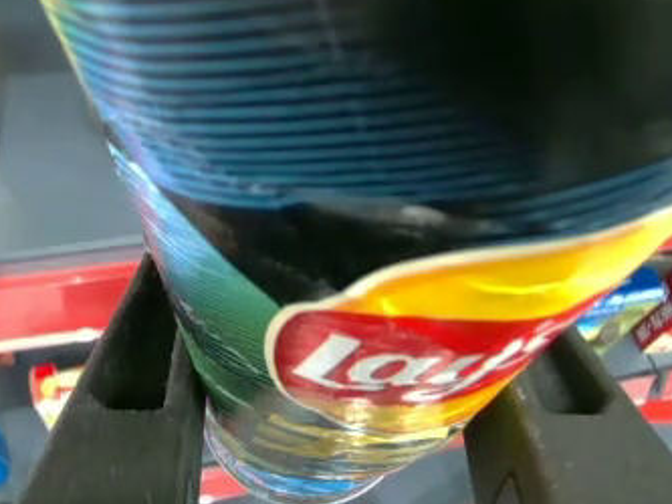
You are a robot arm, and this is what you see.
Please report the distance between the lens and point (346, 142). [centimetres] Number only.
4.2
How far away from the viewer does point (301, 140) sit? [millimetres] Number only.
43
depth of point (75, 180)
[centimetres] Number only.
32.8
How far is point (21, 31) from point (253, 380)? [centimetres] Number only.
38.4
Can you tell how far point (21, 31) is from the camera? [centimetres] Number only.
37.9
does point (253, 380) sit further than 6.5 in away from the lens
no
